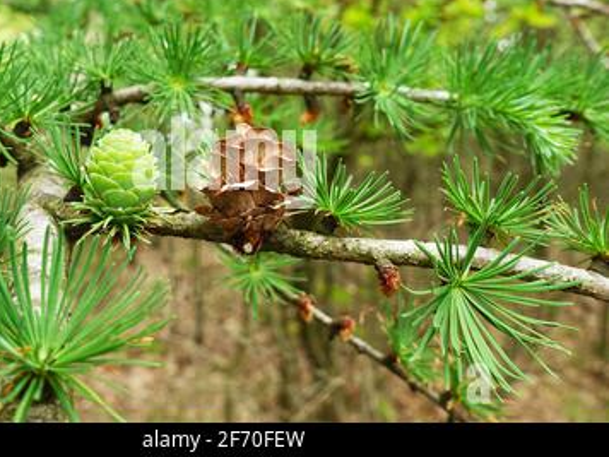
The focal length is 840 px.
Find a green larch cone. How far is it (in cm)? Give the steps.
Location: (120, 182)
Edge pixels: (120, 129), (124, 240)
Size in the image = sqrt((124 - 120)^2 + (240 - 129)^2) = 111 px
Physical size: about 2.7 cm
Depth = focal length * physical size / size in the image = 840 * 2.7 / 111 = 20.4 cm
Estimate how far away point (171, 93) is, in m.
0.256
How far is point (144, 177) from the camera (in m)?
0.204
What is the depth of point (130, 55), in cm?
27.5
